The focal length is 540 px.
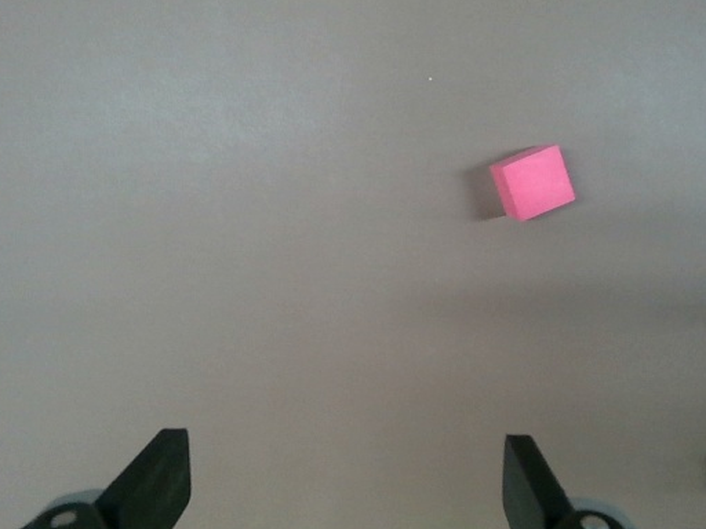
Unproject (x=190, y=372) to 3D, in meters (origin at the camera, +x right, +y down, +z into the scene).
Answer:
(-0.191, 0.128, 0.644)

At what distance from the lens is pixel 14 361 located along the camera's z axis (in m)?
0.650

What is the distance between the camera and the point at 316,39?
56.2 cm

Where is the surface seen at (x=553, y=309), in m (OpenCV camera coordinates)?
(0.233, 0.052, 0.608)

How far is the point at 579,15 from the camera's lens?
0.545 metres

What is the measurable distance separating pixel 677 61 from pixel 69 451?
835 millimetres

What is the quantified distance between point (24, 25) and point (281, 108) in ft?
0.922

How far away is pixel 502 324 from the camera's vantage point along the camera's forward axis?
61.4 cm

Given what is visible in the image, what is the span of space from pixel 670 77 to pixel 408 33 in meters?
0.286

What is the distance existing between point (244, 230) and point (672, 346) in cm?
51.6

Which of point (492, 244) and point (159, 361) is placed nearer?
point (492, 244)

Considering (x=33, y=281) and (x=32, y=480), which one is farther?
(x=32, y=480)

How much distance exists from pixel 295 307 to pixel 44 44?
38.6 cm

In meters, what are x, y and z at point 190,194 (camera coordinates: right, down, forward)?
(-0.179, -0.077, 0.601)

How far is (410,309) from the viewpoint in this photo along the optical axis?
61.6cm

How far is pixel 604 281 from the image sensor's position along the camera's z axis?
23.58 inches

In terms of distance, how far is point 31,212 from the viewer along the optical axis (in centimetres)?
61.3

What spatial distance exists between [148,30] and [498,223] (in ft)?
1.406

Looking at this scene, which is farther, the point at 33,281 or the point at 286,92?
the point at 33,281

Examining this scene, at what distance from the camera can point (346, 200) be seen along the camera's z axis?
594mm

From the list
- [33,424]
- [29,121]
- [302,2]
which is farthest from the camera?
[33,424]

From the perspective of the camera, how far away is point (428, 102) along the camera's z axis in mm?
569

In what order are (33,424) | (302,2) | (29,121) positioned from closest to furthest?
(302,2) < (29,121) < (33,424)
